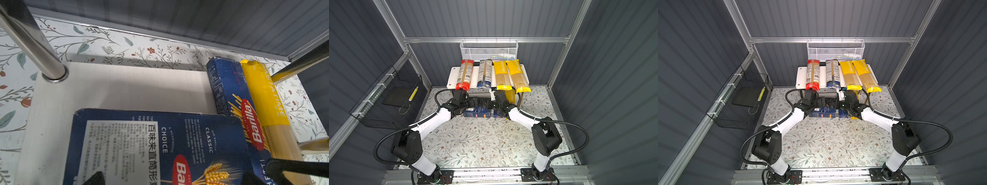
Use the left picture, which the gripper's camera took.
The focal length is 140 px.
How far are the gripper fingertips from the narrow box near (228, 94), in centimetres?
=> The fingertips are 19.7 cm from the narrow box near (228, 94).
Relative to the gripper, is the wide pasta box near (189, 142) on the left?
=> Nope
Range to the wide pasta box near (189, 142), in centimetres?
=> I'd estimate 15.3 cm.
